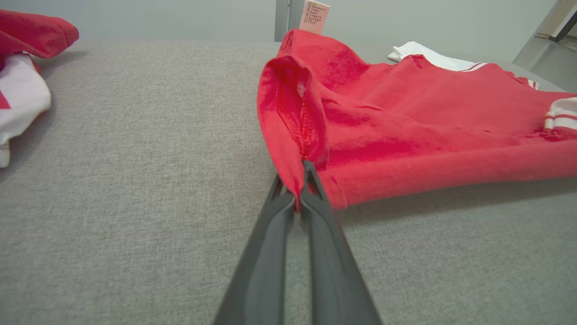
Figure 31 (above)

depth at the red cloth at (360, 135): 6 in
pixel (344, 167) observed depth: 5 in
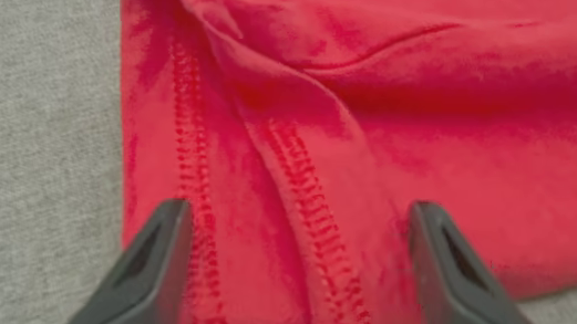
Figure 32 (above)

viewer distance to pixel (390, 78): 5 in
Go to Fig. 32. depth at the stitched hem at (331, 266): 4 in
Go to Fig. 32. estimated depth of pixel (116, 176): 5 in
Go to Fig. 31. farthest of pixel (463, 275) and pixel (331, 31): pixel (331, 31)
